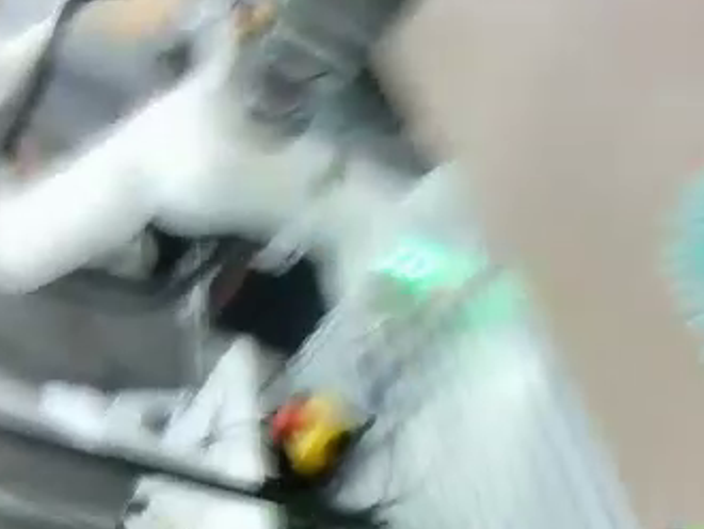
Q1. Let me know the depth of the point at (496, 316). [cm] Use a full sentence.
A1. The point at (496, 316) appears at a camera distance of 88.0cm.

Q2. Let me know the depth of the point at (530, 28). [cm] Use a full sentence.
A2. The point at (530, 28) appears at a camera distance of 77.0cm.

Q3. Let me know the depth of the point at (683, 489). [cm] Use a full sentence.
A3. The point at (683, 489) appears at a camera distance of 42.8cm.

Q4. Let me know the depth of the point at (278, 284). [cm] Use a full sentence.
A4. The point at (278, 284) appears at a camera distance of 246.6cm.

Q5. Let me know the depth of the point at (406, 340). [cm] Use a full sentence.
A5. The point at (406, 340) appears at a camera distance of 100.2cm.

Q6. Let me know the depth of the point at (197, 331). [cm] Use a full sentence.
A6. The point at (197, 331) appears at a camera distance of 447.0cm.

